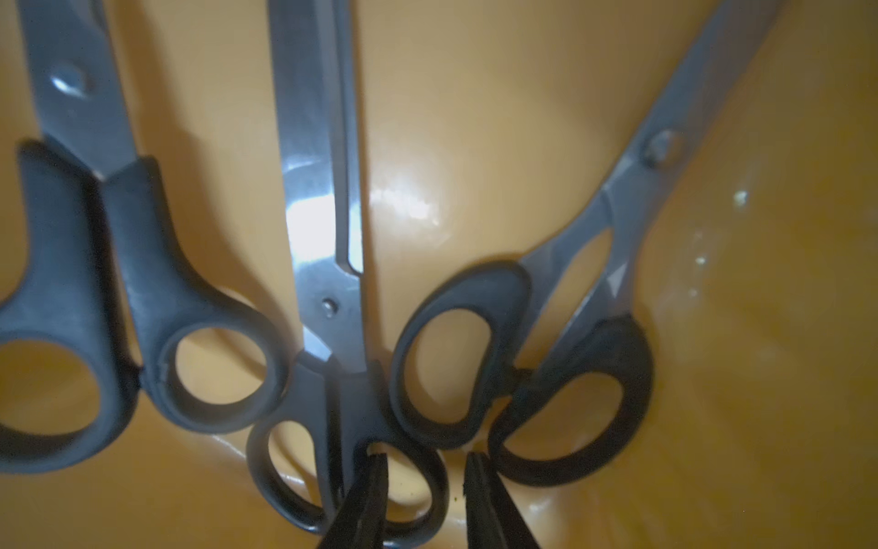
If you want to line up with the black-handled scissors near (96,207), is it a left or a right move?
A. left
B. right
A
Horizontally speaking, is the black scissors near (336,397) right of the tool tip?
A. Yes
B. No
B
